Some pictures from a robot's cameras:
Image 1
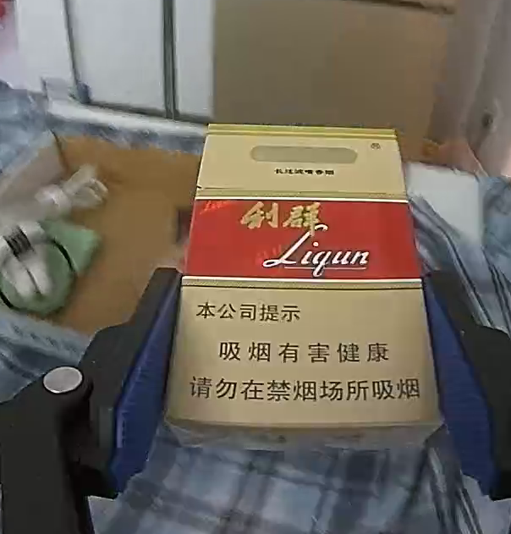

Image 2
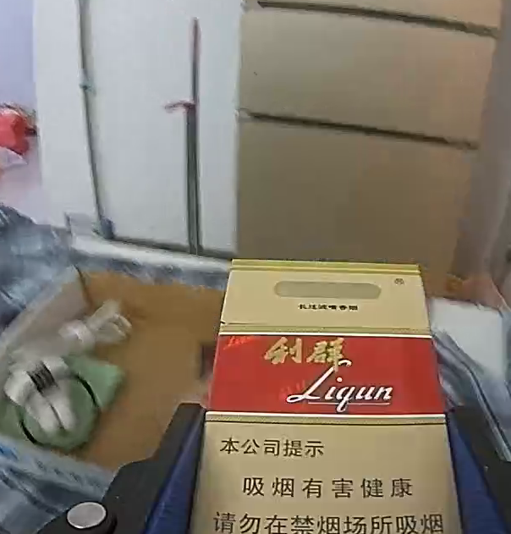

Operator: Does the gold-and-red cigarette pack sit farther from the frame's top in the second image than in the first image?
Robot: yes
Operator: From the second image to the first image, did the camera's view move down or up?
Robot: down
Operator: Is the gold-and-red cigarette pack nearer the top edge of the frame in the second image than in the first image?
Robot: no
